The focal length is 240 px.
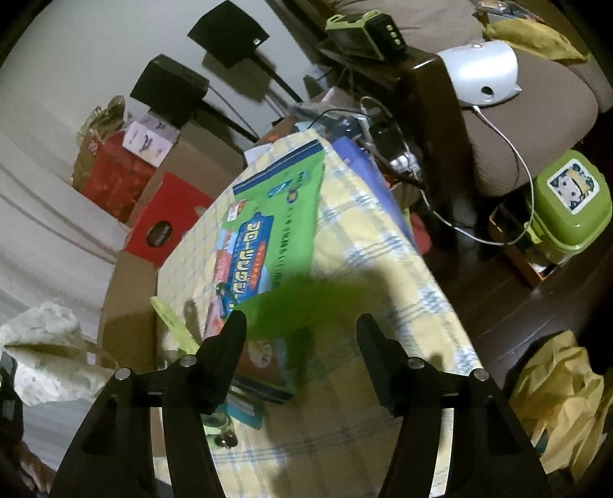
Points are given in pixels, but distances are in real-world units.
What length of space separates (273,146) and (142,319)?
347mm

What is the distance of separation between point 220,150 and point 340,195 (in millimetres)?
688

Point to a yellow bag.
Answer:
(556, 398)

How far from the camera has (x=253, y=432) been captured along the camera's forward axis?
0.141 meters

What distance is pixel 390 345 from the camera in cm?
8.9

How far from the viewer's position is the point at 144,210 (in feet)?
1.827

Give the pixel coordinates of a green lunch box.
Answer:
(567, 203)

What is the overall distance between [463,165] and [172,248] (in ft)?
2.607

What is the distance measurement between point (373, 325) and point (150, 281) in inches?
16.80

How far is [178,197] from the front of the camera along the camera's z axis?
0.571 metres

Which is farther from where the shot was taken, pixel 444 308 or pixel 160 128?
pixel 160 128

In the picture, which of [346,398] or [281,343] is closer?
[346,398]

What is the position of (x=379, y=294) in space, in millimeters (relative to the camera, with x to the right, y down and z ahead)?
(47, 24, 133)

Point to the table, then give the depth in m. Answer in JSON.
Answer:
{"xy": [383, 245], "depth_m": 0.148}

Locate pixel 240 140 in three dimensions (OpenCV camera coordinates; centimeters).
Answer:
(-26.5, -50.4, 93.1)

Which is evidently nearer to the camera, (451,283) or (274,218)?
(274,218)

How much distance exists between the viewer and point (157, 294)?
0.379 meters

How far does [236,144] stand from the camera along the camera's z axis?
933 millimetres

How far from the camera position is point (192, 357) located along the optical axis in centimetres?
7.2

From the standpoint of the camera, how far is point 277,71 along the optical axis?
748mm

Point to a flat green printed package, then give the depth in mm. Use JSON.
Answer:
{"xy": [276, 215], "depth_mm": 201}
